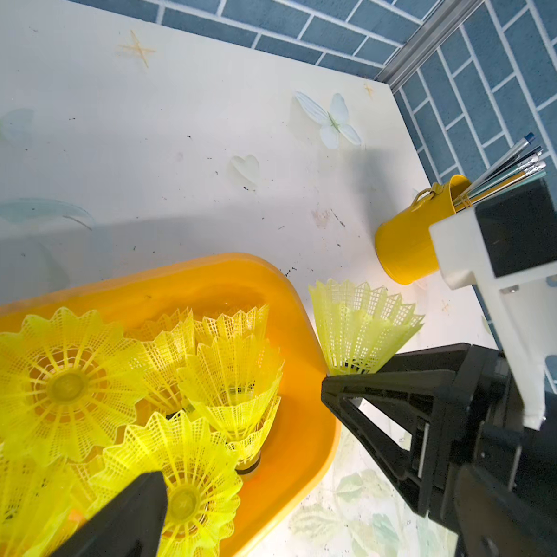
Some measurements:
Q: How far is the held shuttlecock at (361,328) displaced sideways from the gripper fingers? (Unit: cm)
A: Right: 3.0 cm
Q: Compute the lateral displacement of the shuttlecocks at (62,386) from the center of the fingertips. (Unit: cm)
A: Left: 12.4 cm
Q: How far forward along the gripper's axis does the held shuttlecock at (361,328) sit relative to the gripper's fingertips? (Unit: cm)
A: 9.4 cm
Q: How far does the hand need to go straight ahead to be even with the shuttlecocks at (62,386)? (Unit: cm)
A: 5.8 cm
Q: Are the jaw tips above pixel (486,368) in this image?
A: No
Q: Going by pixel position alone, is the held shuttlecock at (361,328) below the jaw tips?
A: No
